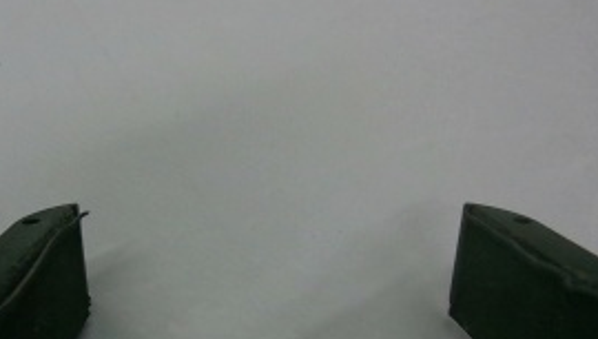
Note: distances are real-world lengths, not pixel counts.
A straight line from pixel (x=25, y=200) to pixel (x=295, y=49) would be 3.4 inches long.
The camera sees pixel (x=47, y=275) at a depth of 2.6 inches.
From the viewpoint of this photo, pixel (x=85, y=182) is 4.3 inches away.
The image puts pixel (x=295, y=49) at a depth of 5.8 inches.
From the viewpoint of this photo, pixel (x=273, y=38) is 5.9 inches away.
